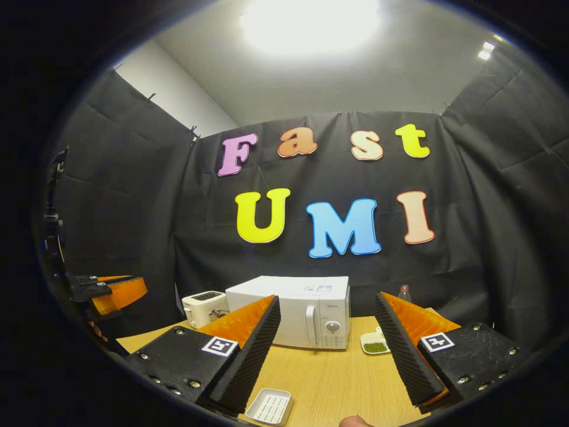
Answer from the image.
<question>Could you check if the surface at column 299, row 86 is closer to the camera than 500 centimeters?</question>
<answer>yes</answer>
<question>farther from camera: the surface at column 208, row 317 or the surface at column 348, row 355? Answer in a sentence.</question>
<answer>I think the surface at column 208, row 317.</answer>
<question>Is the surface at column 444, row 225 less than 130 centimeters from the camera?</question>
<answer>yes</answer>
